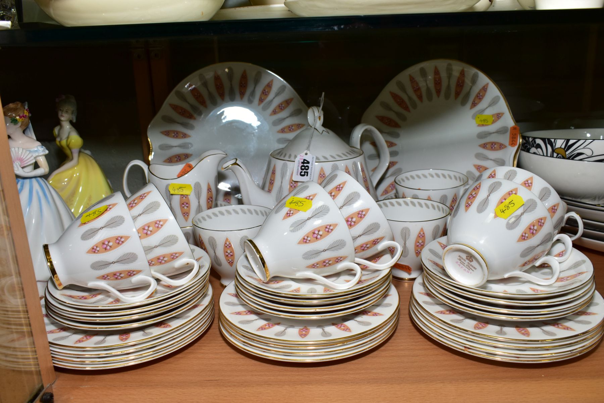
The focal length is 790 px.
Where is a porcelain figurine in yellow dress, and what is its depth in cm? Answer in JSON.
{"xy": [77, 164], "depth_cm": 108.5}
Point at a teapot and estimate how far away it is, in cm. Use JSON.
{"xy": [323, 162], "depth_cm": 101.1}
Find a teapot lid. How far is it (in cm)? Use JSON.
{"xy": [316, 142], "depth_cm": 103.4}
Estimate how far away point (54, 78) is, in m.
1.184
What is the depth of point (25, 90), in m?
1.168
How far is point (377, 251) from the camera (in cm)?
90.8
